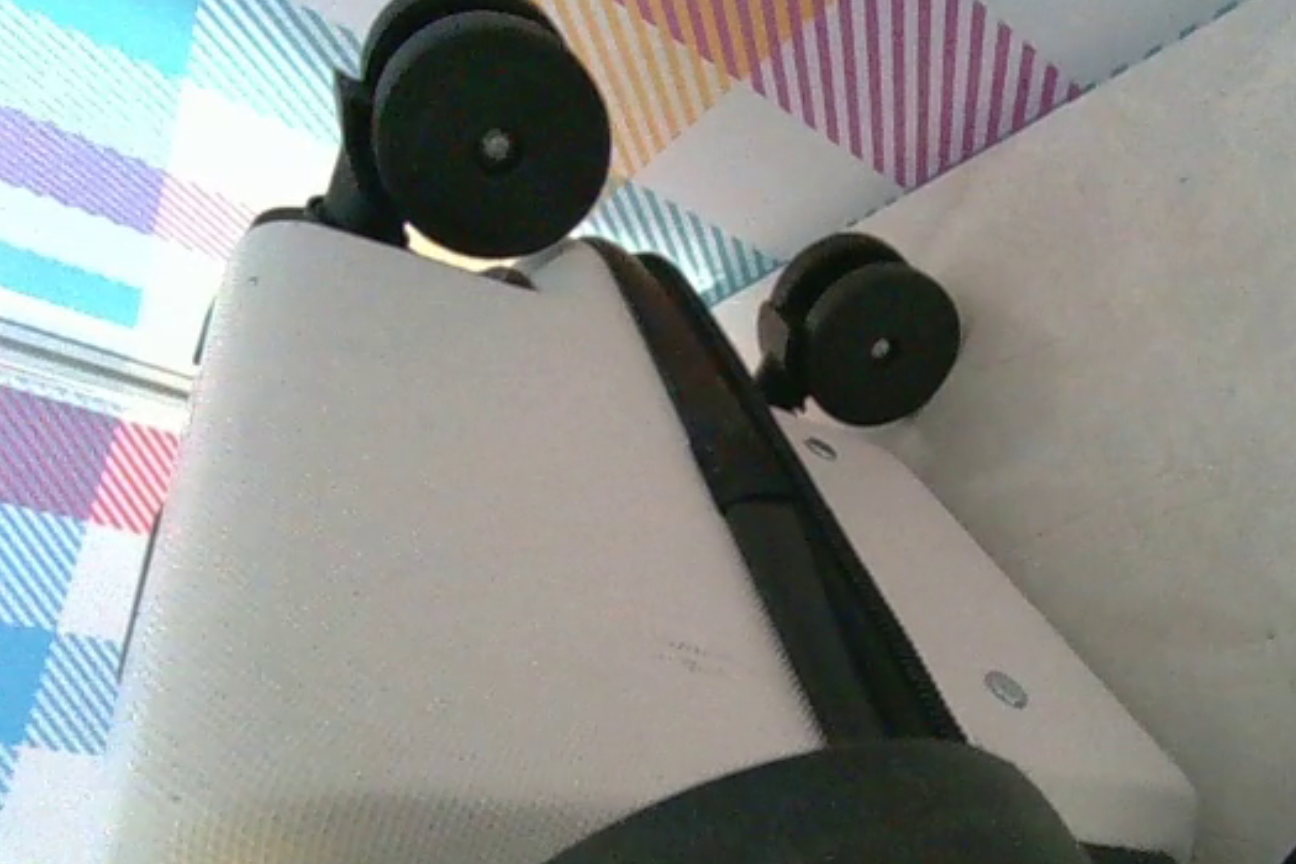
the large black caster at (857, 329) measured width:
7 centimeters
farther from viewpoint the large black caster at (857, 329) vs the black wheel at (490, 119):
the large black caster
